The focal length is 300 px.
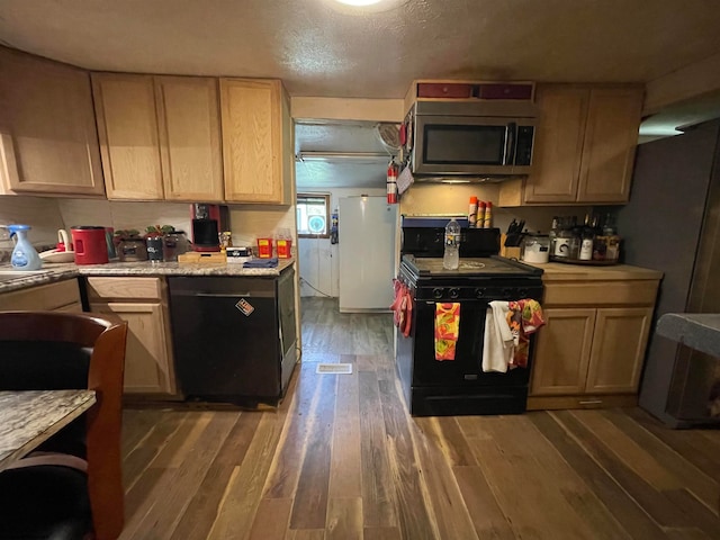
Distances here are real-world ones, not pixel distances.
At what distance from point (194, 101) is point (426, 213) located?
175 centimetres

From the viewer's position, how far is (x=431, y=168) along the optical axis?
1854 mm

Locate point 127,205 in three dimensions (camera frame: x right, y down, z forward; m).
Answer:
(-1.76, -0.49, 2.29)

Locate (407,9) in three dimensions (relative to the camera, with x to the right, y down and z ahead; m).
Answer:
(0.20, -1.09, 1.26)

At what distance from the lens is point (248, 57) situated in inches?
66.2

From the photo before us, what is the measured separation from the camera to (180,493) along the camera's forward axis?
53.3 inches

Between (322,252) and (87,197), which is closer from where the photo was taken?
(87,197)

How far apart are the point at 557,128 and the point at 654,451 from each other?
1960 mm

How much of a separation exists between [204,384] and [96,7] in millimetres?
1928

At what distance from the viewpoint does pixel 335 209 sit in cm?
446

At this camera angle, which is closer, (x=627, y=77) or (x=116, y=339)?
(x=116, y=339)

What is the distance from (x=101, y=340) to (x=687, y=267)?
2.61 m

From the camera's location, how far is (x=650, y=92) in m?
1.94

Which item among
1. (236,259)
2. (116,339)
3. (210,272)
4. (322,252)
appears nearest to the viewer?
(116,339)

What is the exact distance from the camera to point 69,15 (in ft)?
4.38

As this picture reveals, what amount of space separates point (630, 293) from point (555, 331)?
50cm

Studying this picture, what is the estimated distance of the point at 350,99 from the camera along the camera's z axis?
7.38ft

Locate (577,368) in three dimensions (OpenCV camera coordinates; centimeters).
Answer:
(138, 62, 191)

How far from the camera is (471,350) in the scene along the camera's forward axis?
1.82m

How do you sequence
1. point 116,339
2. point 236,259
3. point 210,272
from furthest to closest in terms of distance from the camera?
point 236,259 > point 210,272 > point 116,339

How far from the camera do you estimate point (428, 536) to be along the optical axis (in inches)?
46.6

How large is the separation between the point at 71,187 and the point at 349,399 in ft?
7.27

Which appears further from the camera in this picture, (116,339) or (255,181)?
(255,181)
